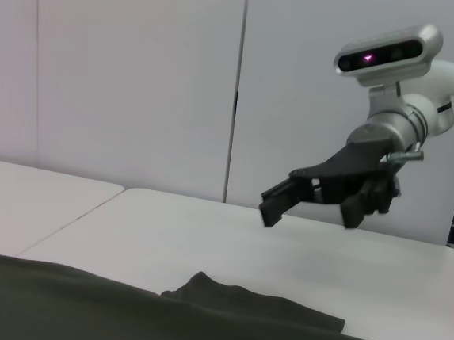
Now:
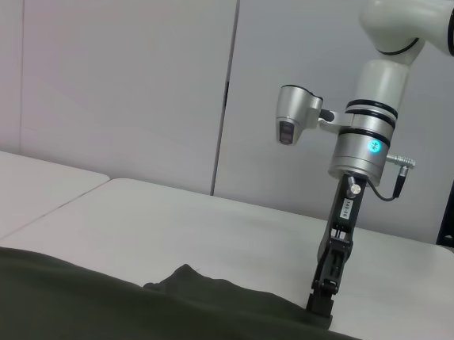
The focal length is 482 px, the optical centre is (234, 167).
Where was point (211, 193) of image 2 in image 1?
[224, 200]
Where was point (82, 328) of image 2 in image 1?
[104, 336]
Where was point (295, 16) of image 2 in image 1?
[300, 26]
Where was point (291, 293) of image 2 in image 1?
[304, 297]
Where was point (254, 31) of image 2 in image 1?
[261, 42]
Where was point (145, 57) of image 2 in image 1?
[155, 70]
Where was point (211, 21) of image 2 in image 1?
[218, 34]
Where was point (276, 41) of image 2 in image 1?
[283, 51]
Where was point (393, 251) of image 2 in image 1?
[403, 254]
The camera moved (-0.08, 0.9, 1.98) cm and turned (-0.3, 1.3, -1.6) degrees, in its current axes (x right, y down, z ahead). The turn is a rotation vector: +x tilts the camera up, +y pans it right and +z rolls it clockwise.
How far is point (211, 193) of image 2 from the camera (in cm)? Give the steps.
Match in image 1: (224, 200)
Lens distortion: small
Corrected for the turn = (224, 200) rotated by (0.3, -1.3, 1.6) degrees = (212, 197)
Parallax in y = 197 - 193 = 4 px, too small to triangulate
Estimated depth ≈ 85.8 cm
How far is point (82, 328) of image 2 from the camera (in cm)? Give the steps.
Match in image 1: (104, 336)
Lens distortion: small
Corrected for the turn = (104, 336) rotated by (0.3, -1.3, 1.6) degrees = (88, 330)
Parallax in x = 88 - 82 = 6 px, too small to triangulate
Estimated depth ≈ 43.8 cm
